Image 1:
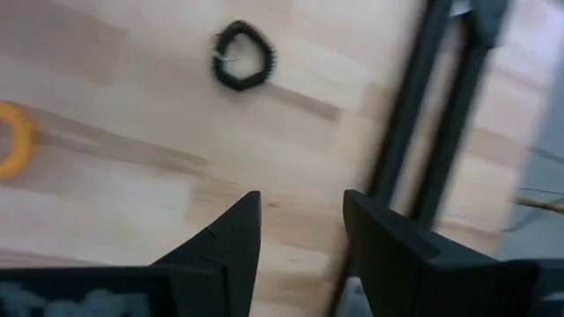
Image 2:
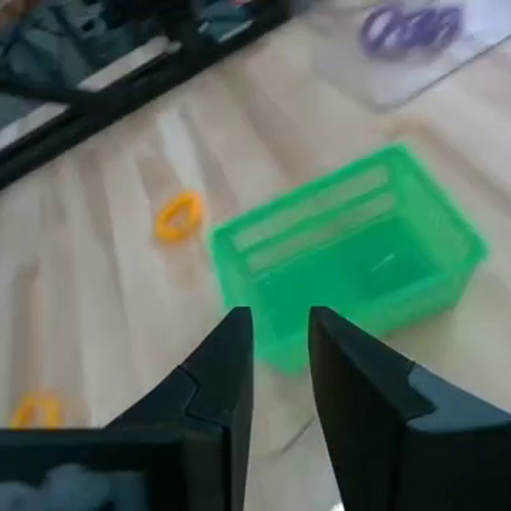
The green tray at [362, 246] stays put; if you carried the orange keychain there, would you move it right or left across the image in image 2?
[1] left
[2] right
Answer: 2
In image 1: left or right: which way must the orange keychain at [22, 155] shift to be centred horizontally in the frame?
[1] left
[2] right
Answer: 2
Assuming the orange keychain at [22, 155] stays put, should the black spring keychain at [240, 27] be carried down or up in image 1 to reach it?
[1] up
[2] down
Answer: 2
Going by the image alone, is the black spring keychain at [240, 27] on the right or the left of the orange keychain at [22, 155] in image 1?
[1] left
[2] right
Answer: 2
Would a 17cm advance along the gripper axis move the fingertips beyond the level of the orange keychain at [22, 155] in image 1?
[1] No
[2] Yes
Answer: 2
